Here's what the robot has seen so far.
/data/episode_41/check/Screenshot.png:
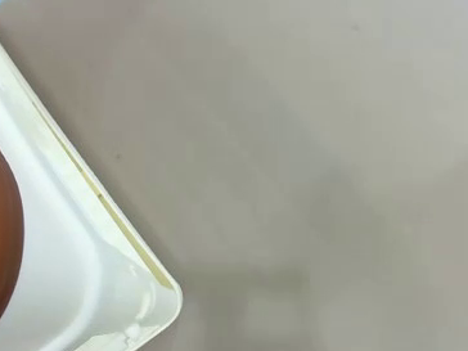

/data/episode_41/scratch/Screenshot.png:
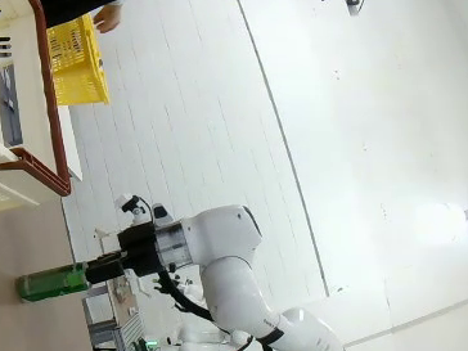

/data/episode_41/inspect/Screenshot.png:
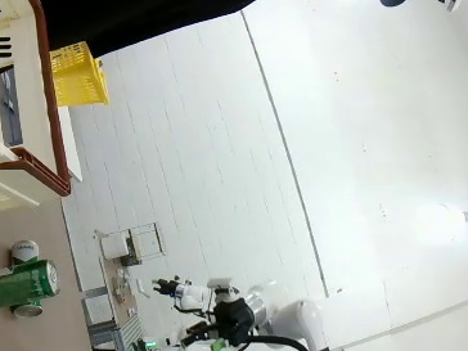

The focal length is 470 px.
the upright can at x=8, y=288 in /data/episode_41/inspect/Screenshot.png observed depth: 21.2 inches.
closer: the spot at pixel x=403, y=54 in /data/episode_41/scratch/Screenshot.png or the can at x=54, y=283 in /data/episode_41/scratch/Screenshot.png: The can at x=54, y=283 in /data/episode_41/scratch/Screenshot.png.
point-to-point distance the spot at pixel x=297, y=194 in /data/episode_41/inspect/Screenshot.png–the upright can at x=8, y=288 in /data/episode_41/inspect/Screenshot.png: 151.9 inches.
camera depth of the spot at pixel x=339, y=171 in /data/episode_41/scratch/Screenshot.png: 170.3 inches.
